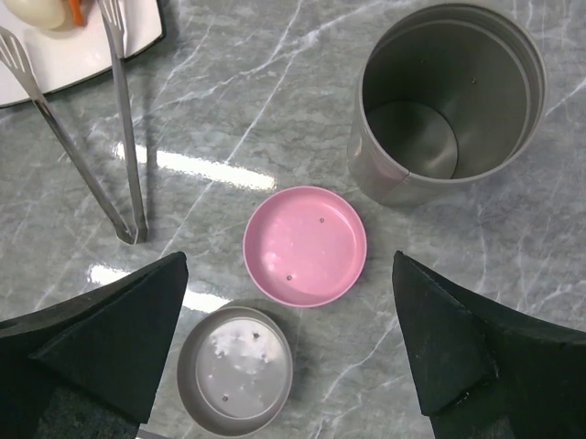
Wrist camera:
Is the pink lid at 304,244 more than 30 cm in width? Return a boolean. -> False
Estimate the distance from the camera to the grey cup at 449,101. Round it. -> Approx. 31 cm.
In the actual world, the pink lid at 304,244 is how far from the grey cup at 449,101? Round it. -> Approx. 18 cm.
